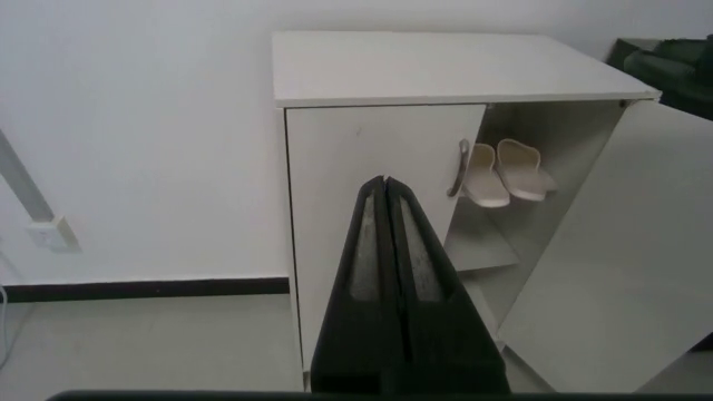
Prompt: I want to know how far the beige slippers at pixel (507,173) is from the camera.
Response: ~0.544 m.

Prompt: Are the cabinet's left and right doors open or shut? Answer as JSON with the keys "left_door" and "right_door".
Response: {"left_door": "shut", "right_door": "open"}

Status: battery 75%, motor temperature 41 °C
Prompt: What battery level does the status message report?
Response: The status message reports a battery level of 75%.

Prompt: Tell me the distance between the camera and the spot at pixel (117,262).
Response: ~0.779 m.

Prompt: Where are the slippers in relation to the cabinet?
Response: The slippers are on a shelf inside the cabinet.

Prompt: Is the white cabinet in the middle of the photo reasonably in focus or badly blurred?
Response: The white cabinet is reasonably in focus.

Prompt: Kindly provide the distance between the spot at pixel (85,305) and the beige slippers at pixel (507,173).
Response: ~0.930 m.

